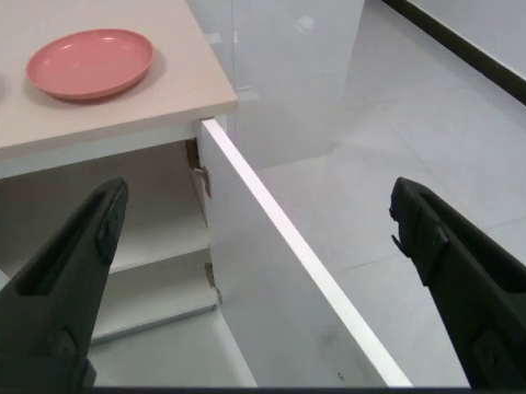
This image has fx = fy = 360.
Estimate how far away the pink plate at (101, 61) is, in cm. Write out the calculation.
Actual size ≈ 16.7 cm
Edges: (29, 79), (153, 49)
Size in the image = √((153 - 29)² + (79 - 49)²) = 128 px
Distance from the camera = focal length · actual size / size in the image = 360 · 16.7 / 128 = 47.0 cm
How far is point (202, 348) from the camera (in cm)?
98.6
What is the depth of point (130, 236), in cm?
74.6
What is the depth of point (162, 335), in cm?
101.1
